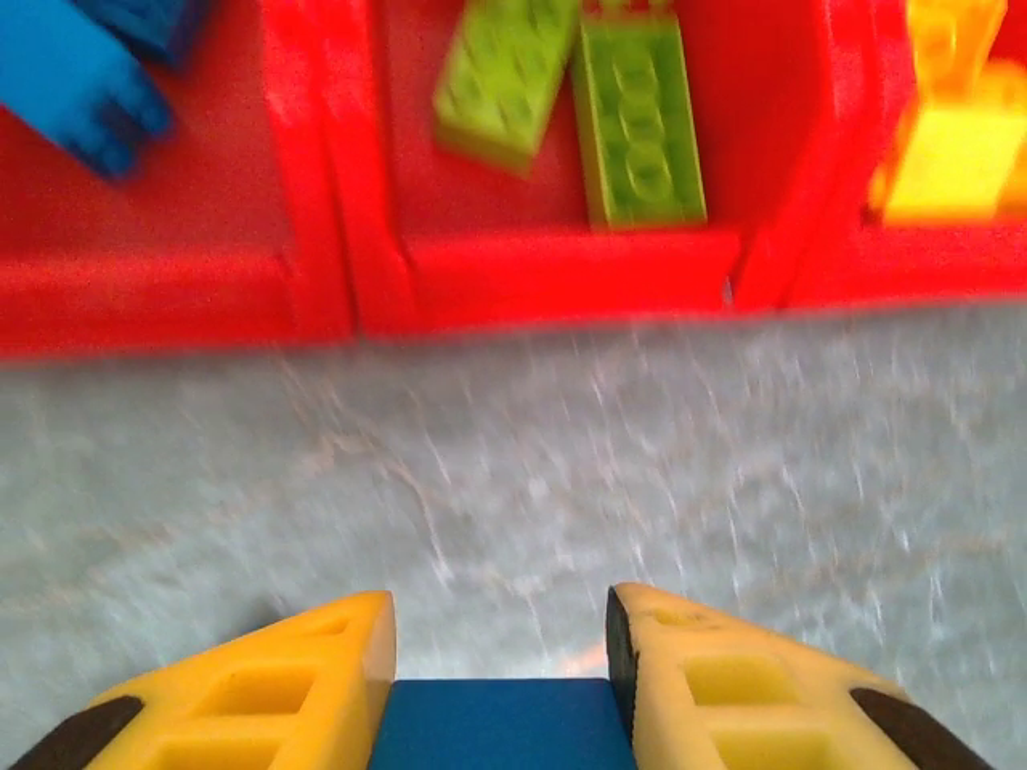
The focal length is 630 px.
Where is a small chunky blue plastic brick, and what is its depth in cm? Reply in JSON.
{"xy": [73, 81], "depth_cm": 16.3}
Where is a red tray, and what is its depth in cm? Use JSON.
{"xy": [81, 273], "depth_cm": 14.9}
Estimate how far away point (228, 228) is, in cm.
19.6
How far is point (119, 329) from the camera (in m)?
0.159
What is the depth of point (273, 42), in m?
0.126
